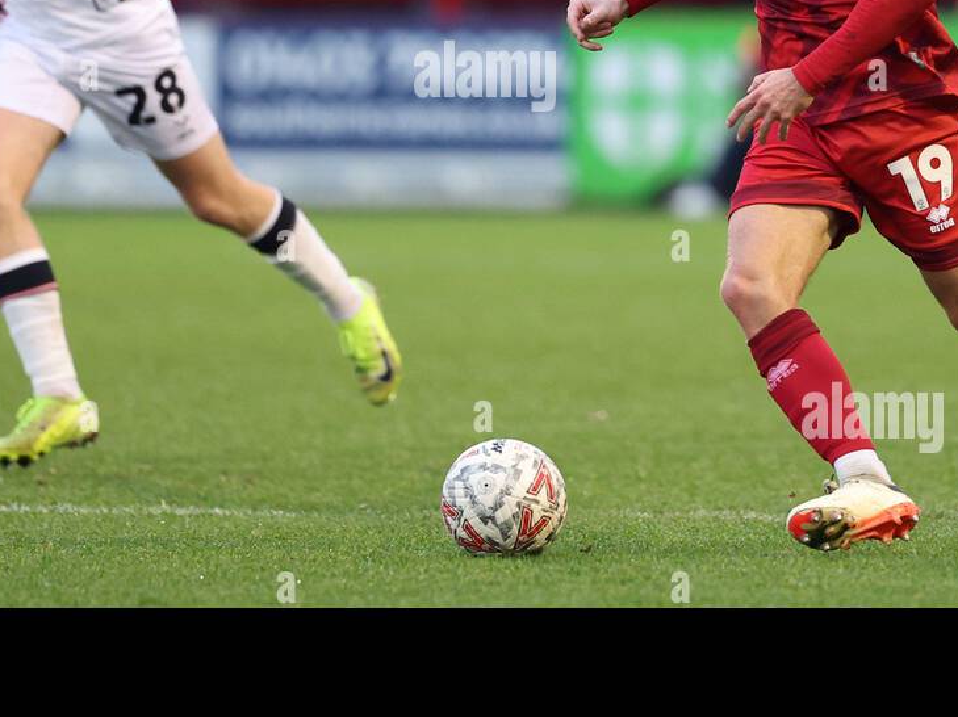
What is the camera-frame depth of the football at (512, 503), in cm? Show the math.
Opposite edges: (440, 496), (567, 496)
Actual size across the view: about 29.8 cm
Apparent size = 567 - 440 = 127 px
Focal length: about 2330 px
Distance from the camera = focal length * actual size / apparent size = 2330 * 29.8 / 127 = 546.7 cm
